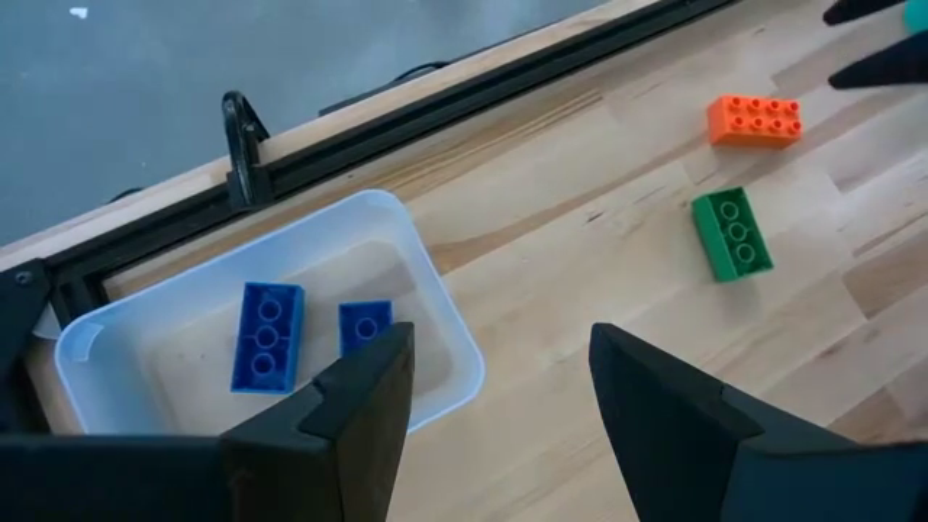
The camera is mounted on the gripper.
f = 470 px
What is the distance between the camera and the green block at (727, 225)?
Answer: 13.4 inches.
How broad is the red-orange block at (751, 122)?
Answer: 1.4 inches.
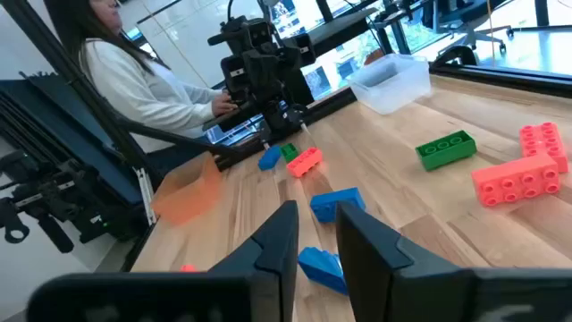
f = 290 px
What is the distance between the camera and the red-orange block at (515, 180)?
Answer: 10.5 inches.
